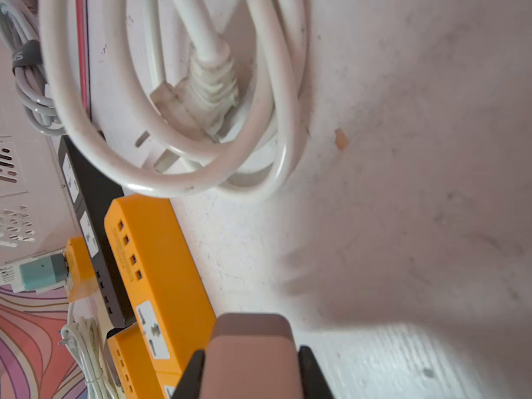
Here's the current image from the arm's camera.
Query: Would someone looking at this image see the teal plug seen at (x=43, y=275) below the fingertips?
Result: no
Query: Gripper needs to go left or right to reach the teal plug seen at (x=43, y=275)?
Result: left
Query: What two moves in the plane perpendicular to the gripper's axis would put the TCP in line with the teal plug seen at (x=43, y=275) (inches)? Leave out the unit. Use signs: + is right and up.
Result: (-10.1, -5.9)
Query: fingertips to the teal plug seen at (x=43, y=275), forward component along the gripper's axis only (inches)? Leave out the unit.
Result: 8.4
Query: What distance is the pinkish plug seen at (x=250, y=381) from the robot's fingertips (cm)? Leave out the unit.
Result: 2.4
